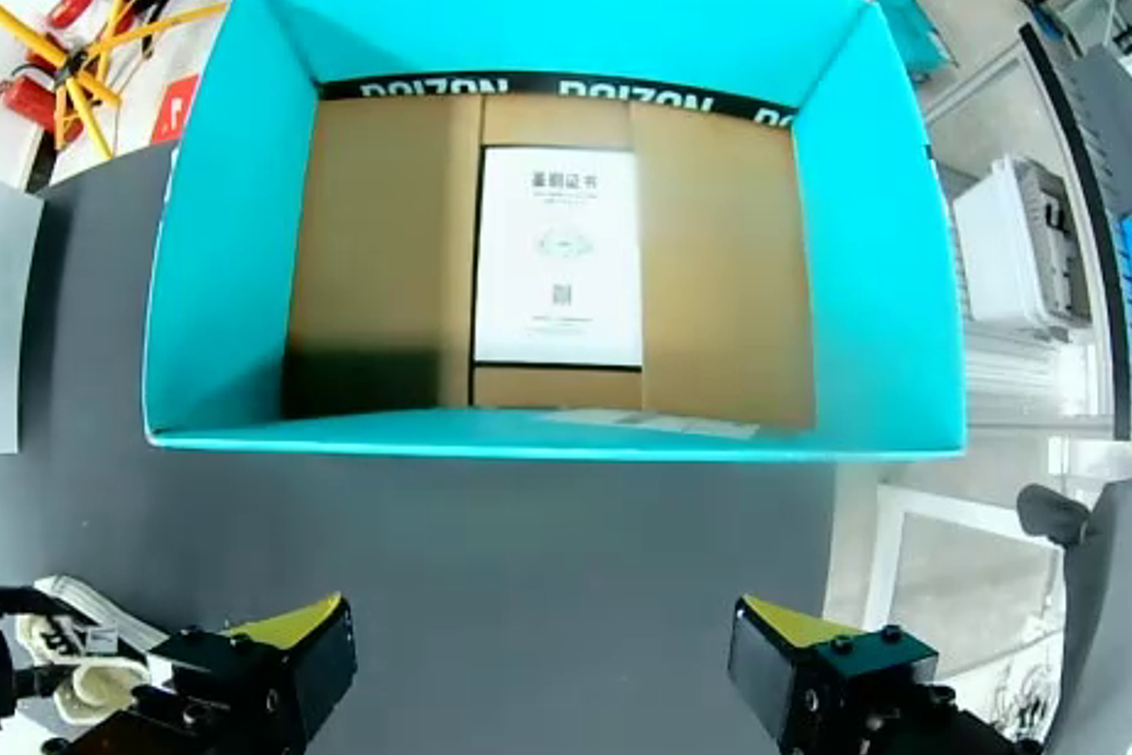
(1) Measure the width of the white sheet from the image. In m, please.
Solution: I'd put it at 0.113 meters.
